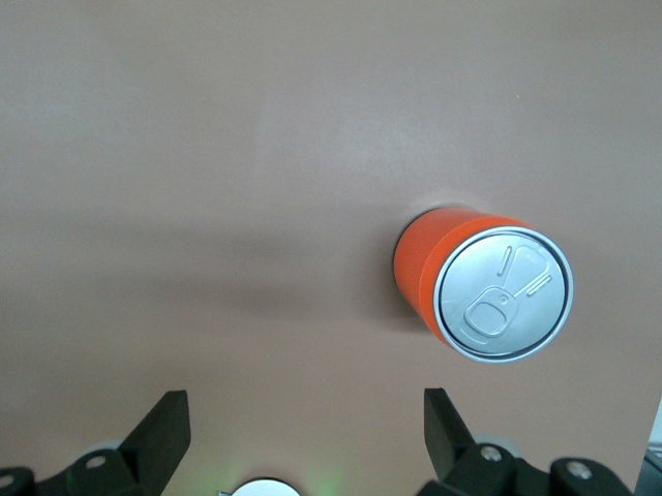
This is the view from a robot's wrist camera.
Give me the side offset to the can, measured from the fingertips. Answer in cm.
19.1 centimeters right, more or less.

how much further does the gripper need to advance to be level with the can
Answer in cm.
Around 29.7 centimeters to go.

